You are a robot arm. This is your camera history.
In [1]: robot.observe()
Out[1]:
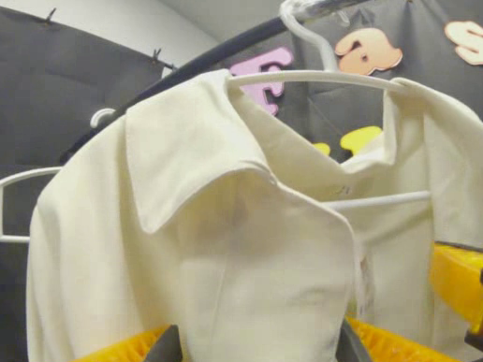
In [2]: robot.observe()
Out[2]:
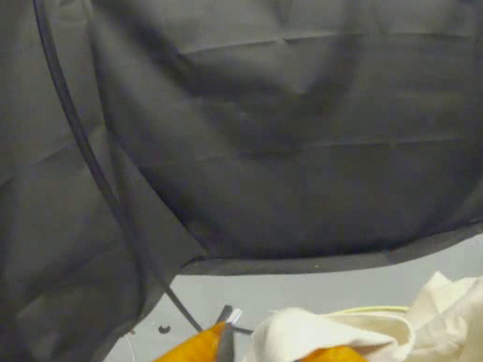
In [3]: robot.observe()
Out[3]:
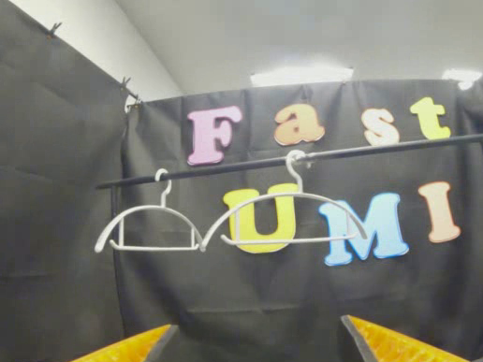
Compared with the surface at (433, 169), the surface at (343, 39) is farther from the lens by 146.0 centimetres.
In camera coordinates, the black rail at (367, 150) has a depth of 60.8 centimetres.
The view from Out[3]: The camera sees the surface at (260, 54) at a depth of 292.0 centimetres.
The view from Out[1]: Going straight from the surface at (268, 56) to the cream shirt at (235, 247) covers 116.4 centimetres.
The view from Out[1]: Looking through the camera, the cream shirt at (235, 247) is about 12.9 centimetres away.
